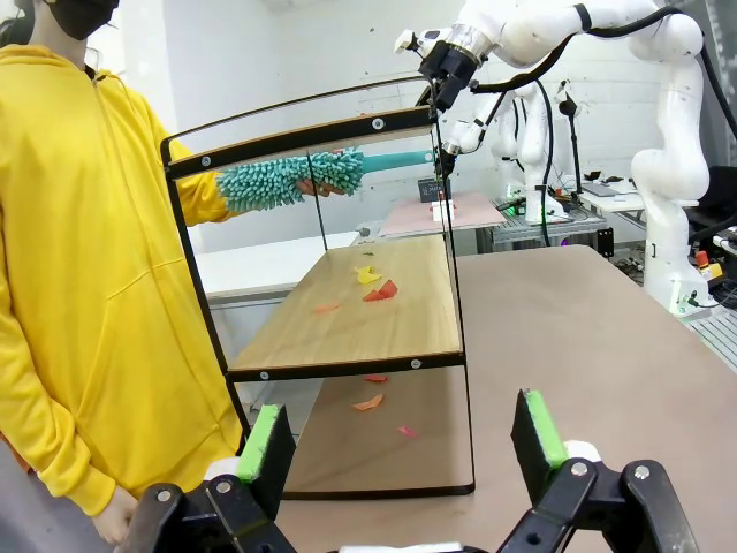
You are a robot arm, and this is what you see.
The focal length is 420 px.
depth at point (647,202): 82.7 centimeters
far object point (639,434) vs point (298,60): Point (298,60)
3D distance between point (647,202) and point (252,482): 103.6 centimeters
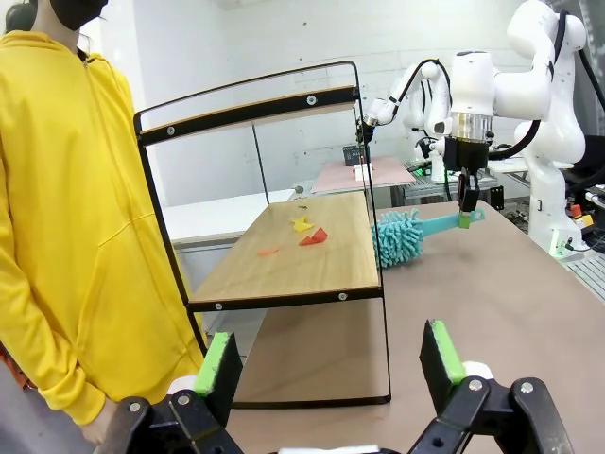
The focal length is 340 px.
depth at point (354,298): 31.7 centimeters
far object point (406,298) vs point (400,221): Point (400,221)
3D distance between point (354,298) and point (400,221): 42.7 centimeters
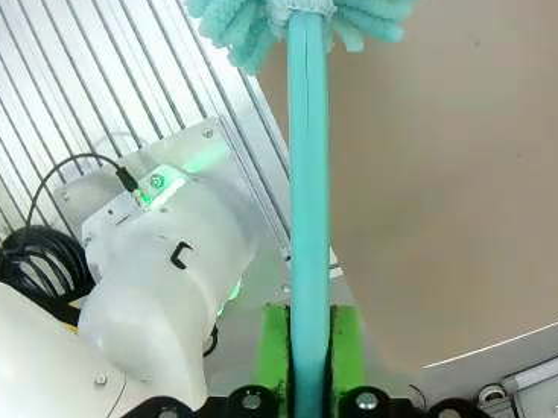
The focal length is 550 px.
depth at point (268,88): 44.8 centimeters
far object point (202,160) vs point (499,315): Point (202,160)
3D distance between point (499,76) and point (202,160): 33.3 centimeters
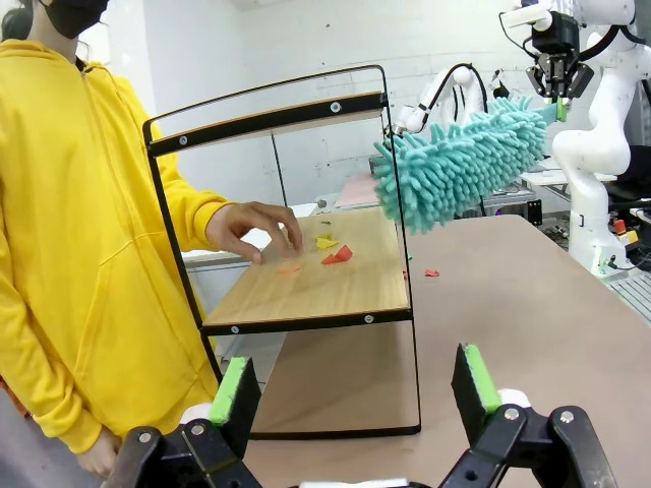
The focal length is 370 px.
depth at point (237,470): 7.9 centimeters
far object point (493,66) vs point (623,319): Point (493,66)
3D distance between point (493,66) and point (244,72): 245.3 centimeters
